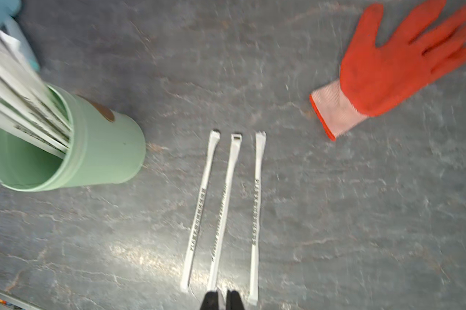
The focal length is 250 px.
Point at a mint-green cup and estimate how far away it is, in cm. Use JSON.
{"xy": [105, 154], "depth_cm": 29.5}
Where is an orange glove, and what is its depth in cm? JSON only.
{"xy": [386, 73], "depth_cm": 33.2}
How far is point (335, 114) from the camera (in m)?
0.35
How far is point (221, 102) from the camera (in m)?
0.38
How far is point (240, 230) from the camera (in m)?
0.37
